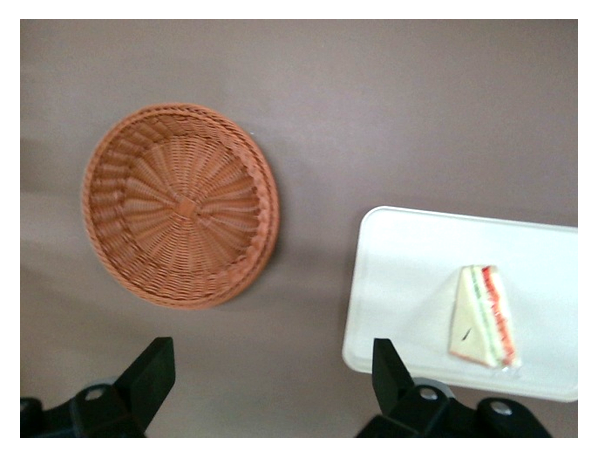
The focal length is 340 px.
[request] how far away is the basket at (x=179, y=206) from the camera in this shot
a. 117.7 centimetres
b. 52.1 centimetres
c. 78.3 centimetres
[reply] b
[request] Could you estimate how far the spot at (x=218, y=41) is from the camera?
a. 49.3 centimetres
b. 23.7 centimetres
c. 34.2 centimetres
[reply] a
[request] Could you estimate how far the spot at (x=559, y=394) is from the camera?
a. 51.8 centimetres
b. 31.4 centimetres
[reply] a
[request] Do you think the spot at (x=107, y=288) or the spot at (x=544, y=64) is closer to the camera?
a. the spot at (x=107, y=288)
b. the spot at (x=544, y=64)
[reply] b
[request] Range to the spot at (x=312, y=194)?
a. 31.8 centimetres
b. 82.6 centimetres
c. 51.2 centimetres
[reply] c
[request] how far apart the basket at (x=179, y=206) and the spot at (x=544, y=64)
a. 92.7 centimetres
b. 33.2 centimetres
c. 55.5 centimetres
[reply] c
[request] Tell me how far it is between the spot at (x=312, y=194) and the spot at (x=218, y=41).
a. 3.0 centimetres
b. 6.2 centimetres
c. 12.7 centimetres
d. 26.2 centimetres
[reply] d
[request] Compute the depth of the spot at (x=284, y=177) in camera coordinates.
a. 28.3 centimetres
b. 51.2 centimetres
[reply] b
